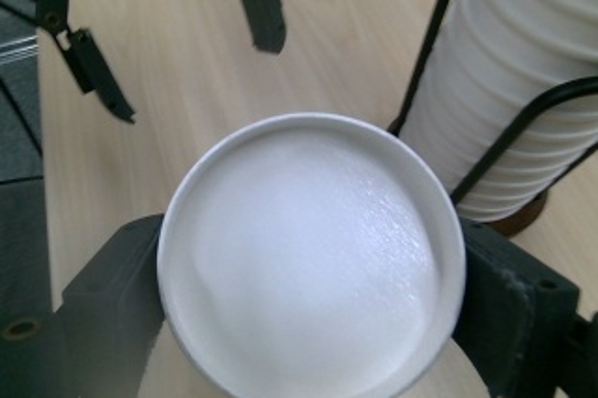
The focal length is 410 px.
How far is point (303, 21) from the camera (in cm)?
33.8
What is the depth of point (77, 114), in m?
0.305
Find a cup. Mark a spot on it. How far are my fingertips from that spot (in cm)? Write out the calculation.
Where the fingertips would meet: at (292, 247), depth ≈ 11.2 cm
Cup: at (311, 264), depth ≈ 8.6 cm
Ahead = object depth - fingertip depth = 8.6 - 11.2 = -2.6 cm
Right of the fingertips ≈ 0.2 cm
Down from the fingertips ≈ 0.2 cm
Distance = √(ahead² + right² + down²) = √((-2.6)² + 0.2² + 0.2²) = 2.6 cm
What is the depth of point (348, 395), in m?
0.082
